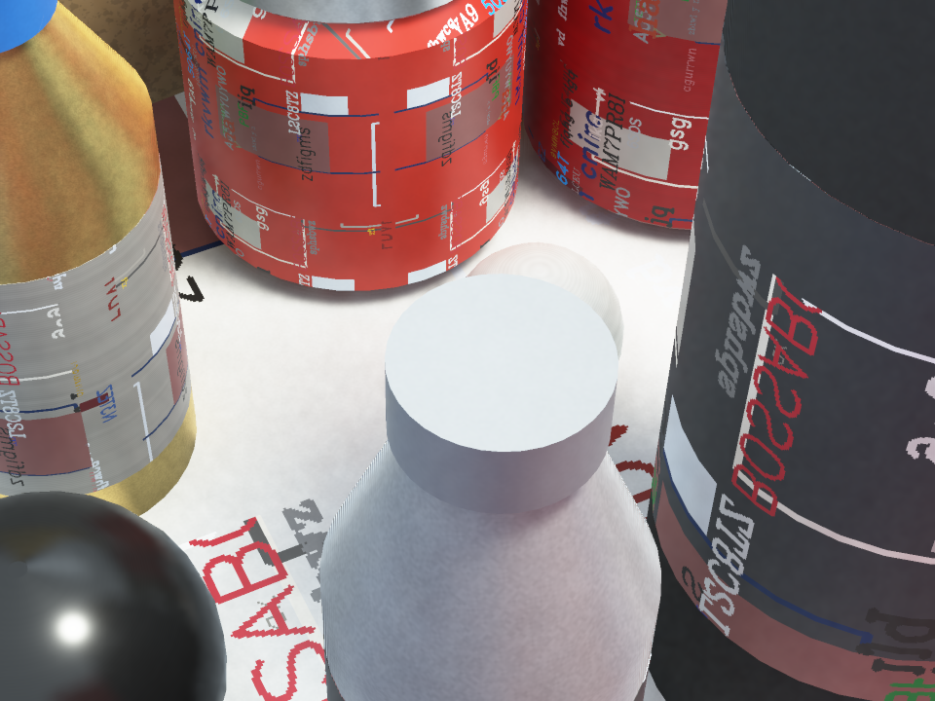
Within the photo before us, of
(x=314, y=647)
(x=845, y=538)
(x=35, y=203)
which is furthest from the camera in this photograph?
(x=314, y=647)

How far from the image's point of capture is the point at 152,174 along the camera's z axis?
0.363 meters

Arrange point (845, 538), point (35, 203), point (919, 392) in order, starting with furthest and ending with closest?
point (35, 203) → point (845, 538) → point (919, 392)

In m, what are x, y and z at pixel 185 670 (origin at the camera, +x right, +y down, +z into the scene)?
(-0.050, 0.057, 0.336)

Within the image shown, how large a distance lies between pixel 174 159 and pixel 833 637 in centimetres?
23.3

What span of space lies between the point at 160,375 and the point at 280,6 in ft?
0.265

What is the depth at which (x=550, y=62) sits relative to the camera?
0.459 meters

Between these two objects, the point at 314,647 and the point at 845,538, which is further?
the point at 314,647

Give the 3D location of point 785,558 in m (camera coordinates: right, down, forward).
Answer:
(0.054, 0.036, 0.325)

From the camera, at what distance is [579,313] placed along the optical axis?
0.249 metres

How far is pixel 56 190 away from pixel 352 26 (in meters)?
0.085

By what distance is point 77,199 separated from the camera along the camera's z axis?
1.129ft

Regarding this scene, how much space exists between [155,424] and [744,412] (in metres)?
0.144

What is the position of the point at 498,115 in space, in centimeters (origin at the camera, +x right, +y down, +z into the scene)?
(0.7, -5.4, 43.6)

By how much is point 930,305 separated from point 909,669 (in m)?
0.093

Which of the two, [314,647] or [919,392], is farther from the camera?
[314,647]

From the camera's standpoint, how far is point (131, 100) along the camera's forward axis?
1.168 feet

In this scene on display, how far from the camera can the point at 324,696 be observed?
15.30 inches

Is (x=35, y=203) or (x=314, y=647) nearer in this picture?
(x=35, y=203)

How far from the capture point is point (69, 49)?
34.2 centimetres

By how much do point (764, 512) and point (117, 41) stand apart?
23.9 cm

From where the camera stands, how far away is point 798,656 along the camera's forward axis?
342 mm

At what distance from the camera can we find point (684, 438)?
338mm
